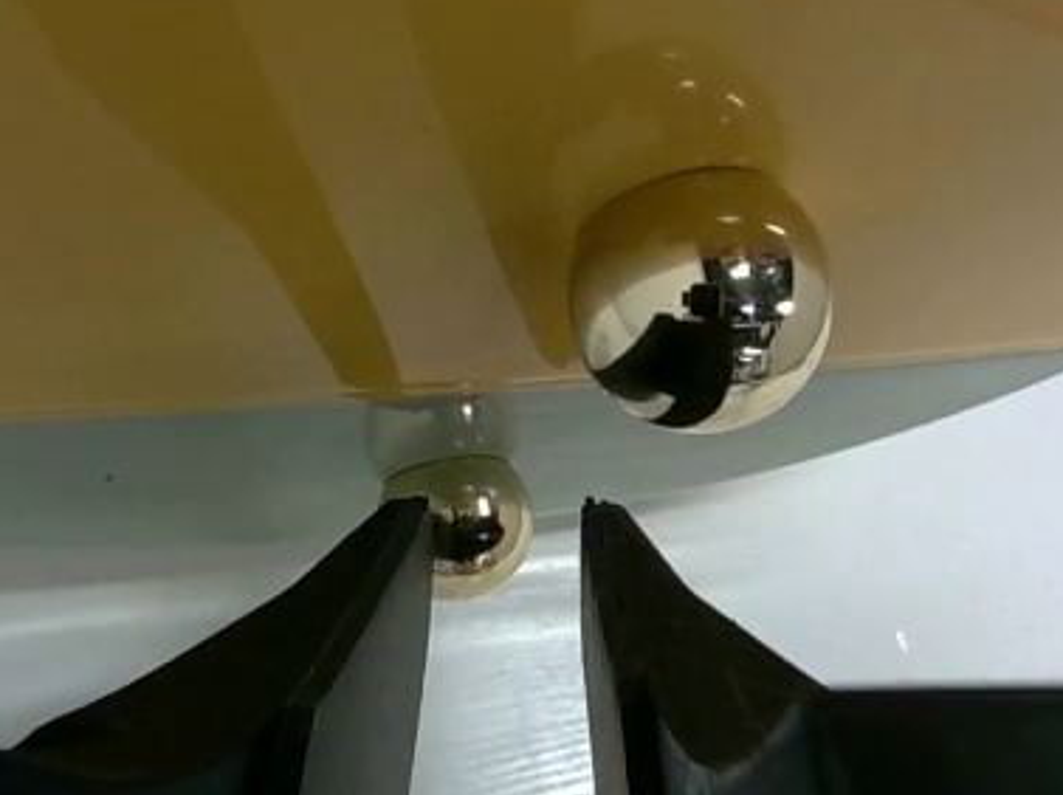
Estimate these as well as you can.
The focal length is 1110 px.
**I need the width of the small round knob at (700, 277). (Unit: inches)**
0.8 in

